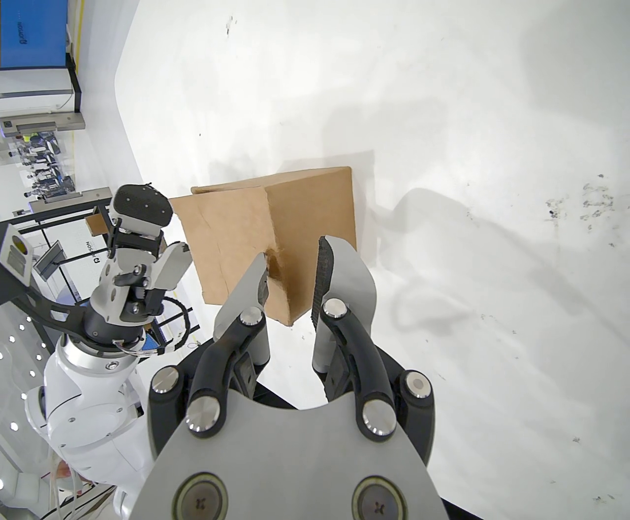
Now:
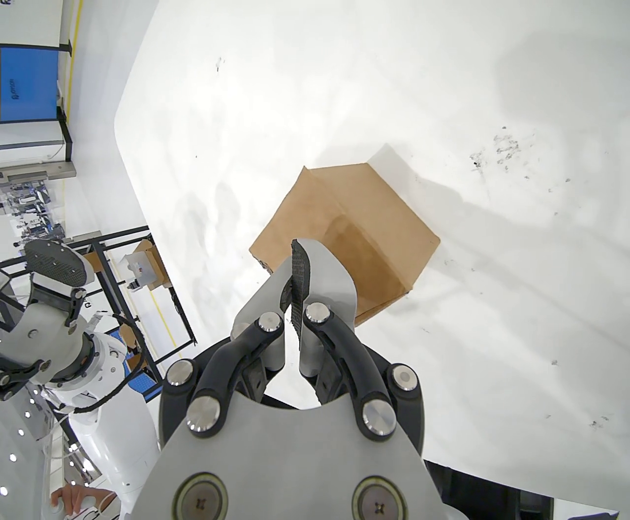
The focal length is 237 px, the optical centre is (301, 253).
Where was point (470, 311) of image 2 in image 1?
[497, 371]
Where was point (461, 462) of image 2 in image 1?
[451, 494]
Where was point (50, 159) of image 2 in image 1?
[59, 109]
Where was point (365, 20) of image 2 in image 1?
out of view
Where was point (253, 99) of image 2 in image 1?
[268, 76]
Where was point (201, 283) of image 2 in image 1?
hidden
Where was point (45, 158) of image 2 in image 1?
[53, 108]
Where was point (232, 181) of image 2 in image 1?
[238, 170]
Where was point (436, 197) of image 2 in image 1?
[488, 241]
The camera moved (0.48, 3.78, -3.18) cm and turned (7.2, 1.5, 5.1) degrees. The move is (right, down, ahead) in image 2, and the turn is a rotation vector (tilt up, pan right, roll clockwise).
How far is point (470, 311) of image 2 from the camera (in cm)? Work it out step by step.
Match in image 1: (497, 371)
Lens distortion: too large to triangulate
Depth by eye ~ 16.4 cm
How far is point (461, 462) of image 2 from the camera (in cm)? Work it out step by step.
Match in image 1: (451, 494)
Lens distortion: too large to triangulate
Depth by eye ~ 20.6 cm
